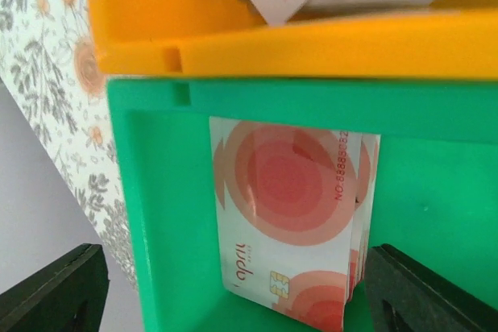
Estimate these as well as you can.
Q: How much more forward travel do the fingers need to be level with the green tray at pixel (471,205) in centimeters? Reply in plain English.
A: Approx. 3.6 centimeters.
Q: how far left or right do the fingers have to go to be in line with the green tray
In centimeters, please. Reply in plain English.
A: 8.8 centimeters right, roughly.
